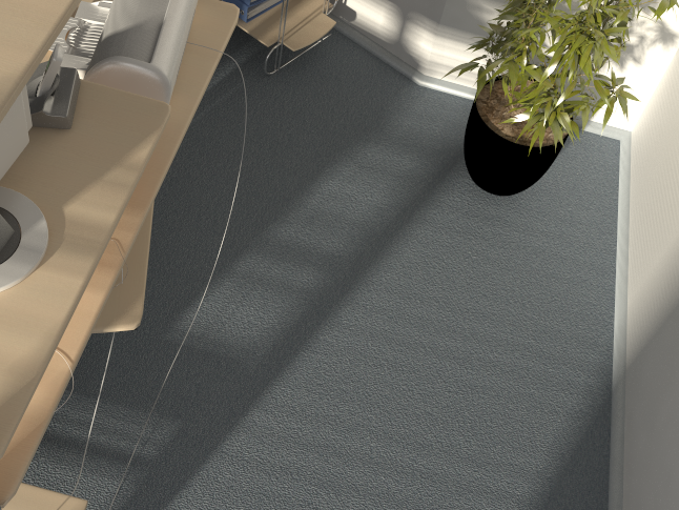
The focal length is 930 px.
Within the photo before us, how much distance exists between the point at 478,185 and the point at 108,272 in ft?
5.27

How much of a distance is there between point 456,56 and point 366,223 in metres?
0.77

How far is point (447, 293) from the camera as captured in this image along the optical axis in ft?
9.46

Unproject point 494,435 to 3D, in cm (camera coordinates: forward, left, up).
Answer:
(262, -44, -51)

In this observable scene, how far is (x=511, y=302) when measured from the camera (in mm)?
2902

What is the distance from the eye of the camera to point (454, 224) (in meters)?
3.06

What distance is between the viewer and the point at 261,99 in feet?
10.7

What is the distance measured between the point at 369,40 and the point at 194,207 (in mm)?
1035

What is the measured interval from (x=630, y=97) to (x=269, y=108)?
48.6 inches

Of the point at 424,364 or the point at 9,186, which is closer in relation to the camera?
the point at 9,186

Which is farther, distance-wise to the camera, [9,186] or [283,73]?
[283,73]

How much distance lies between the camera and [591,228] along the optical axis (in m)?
3.14

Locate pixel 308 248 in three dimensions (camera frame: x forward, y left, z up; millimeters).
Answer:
(2908, 96, 20)

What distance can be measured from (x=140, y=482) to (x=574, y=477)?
3.83ft

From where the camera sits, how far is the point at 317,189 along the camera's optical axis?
3056mm

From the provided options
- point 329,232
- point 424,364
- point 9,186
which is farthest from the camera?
point 329,232

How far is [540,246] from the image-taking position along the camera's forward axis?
306cm

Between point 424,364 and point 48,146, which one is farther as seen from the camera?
point 424,364

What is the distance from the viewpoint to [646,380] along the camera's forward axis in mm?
2577

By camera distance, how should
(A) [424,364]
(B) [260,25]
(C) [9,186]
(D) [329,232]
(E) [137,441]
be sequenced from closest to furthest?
1. (C) [9,186]
2. (E) [137,441]
3. (A) [424,364]
4. (D) [329,232]
5. (B) [260,25]

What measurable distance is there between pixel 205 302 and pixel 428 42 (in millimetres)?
1286

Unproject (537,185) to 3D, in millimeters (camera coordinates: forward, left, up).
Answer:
(3221, -691, 242)

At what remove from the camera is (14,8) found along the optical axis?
3.98 ft
